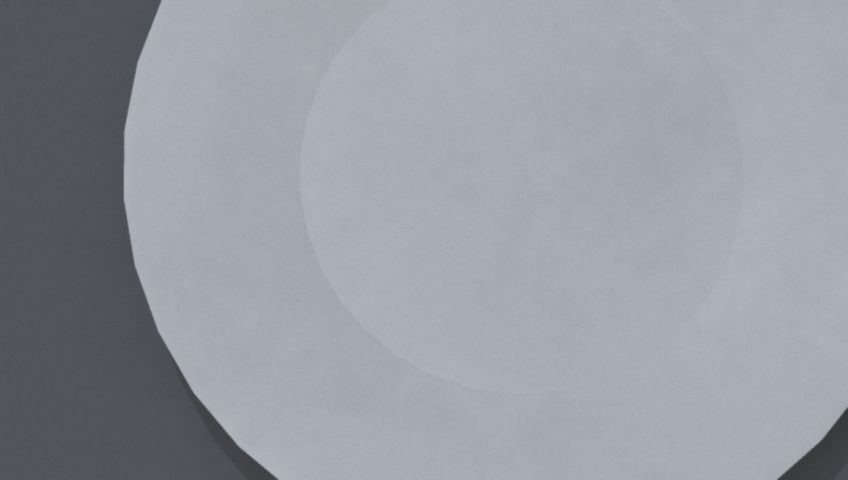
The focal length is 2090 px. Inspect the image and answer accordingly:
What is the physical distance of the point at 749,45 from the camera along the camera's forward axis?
0.540 metres

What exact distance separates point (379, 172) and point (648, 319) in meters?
0.079

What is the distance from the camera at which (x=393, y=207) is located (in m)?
0.537

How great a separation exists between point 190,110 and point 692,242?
13.2 centimetres

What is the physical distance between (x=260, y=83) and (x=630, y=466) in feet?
0.444

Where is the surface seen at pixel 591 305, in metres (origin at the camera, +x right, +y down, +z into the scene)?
(0.043, 0.017, 0.532)

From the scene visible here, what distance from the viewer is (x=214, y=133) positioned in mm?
532

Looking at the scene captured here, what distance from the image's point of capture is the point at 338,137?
0.540 metres

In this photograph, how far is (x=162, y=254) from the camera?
52.0cm

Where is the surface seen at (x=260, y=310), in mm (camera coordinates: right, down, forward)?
(-41, 18, 525)

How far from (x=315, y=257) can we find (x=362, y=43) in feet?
0.190

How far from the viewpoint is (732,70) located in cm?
54.2

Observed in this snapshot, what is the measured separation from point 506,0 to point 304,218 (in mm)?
78

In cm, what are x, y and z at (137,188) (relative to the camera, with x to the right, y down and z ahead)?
(-7.2, -1.3, 52.2)

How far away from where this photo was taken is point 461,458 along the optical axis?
1.700 ft

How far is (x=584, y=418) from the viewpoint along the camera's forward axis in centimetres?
52.4

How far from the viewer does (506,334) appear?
1.743 ft

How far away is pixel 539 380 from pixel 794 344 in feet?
0.211
